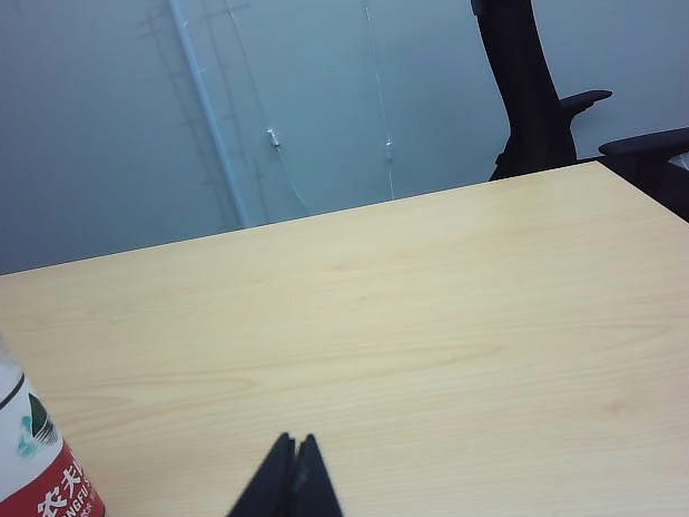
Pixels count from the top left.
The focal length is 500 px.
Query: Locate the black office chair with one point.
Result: (541,94)
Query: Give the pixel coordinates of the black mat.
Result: Not visible.
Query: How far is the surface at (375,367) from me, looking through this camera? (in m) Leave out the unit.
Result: 0.39
